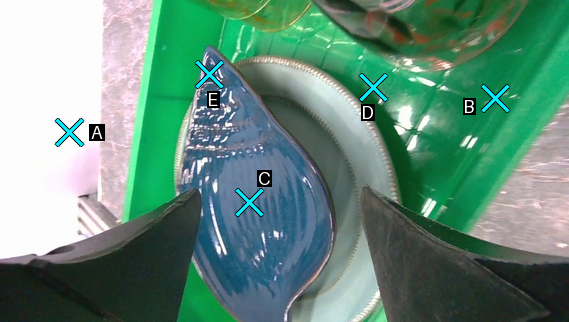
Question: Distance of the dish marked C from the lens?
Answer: ~201 mm

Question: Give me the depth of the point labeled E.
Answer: ~206 mm

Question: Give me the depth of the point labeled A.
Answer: ~480 mm

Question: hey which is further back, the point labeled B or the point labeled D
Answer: the point labeled D

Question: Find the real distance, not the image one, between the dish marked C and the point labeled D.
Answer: ~112 mm

